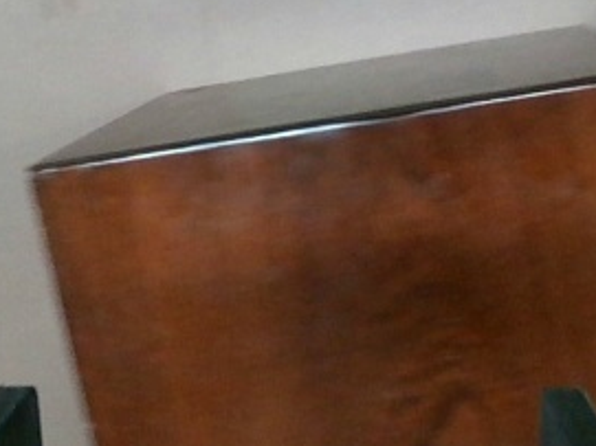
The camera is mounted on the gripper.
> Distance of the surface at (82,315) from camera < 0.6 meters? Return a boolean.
true
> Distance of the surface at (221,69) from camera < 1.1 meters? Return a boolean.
true
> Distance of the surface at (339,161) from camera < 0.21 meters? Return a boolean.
false
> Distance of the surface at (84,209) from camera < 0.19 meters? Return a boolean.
false
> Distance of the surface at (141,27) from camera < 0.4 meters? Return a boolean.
false
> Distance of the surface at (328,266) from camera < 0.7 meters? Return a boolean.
true
